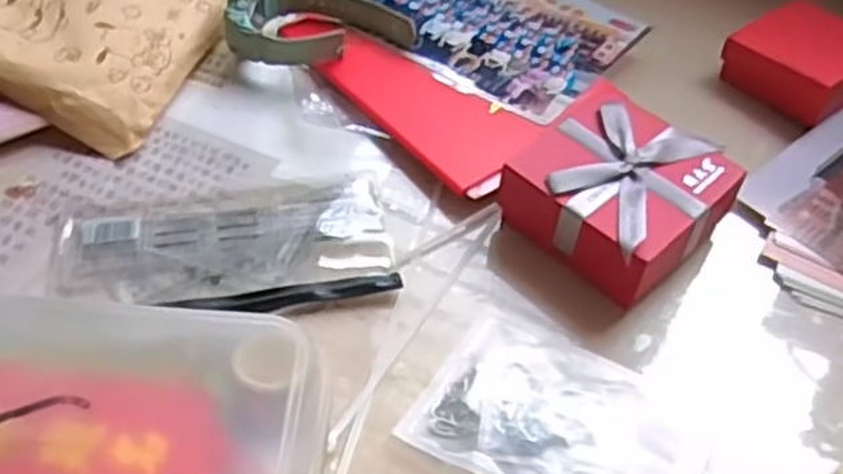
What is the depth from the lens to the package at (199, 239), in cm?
43.7
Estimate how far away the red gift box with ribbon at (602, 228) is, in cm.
44.4
